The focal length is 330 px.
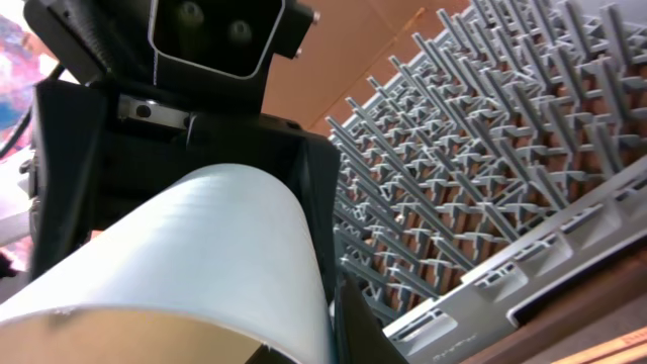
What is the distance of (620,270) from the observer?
26.7 cm

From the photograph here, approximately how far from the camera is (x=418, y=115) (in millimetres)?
557

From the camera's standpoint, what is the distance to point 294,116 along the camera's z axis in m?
0.676

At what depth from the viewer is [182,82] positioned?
135mm

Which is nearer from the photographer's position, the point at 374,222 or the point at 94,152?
the point at 94,152

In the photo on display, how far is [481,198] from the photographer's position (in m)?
0.389

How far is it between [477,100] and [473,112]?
28mm

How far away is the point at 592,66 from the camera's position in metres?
0.366

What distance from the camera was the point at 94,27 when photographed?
0.496 feet

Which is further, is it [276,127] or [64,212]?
[276,127]

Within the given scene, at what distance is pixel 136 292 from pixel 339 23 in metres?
0.635

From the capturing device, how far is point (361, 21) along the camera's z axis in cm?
60.9

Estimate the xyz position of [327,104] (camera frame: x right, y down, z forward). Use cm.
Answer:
(1.3, -15.5, 67.2)

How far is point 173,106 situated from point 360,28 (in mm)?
553

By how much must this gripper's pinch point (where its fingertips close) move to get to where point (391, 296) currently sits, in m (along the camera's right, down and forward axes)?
(0.090, 0.112, 0.319)

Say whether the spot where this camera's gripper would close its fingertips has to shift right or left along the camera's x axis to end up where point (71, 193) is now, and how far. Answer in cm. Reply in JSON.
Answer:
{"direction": "left", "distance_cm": 7.8}

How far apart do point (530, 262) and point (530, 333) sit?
0.078 metres

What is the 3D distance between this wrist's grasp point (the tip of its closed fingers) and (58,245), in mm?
79

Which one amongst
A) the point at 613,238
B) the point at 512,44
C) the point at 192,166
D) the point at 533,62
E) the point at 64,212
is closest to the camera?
the point at 64,212

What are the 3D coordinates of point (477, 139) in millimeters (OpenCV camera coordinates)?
(209, -55, 434)

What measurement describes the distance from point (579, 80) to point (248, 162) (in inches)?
16.15

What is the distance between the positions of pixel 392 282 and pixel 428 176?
0.159 meters

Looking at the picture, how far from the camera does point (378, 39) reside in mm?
626

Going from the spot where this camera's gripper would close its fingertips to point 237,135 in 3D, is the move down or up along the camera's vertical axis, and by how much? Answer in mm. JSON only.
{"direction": "up", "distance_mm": 54}

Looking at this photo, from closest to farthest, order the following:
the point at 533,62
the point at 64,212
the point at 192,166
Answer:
the point at 64,212
the point at 192,166
the point at 533,62

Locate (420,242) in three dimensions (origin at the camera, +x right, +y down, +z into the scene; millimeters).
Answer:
(126, 78, 413)

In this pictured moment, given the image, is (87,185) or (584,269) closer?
(87,185)
